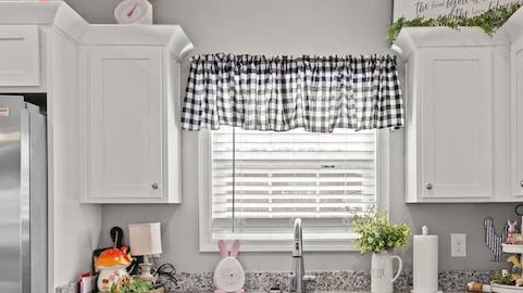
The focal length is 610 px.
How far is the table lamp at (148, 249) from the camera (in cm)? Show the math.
Edges: (144, 223), (147, 280)
Real span ~ 30.3 cm
Apparent span = sqrt((147 - 144)**2 + (280 - 223)**2) = 57 px
Depth = focal length * real span / apparent span = 610 * 30.3 / 57 = 324.3 cm
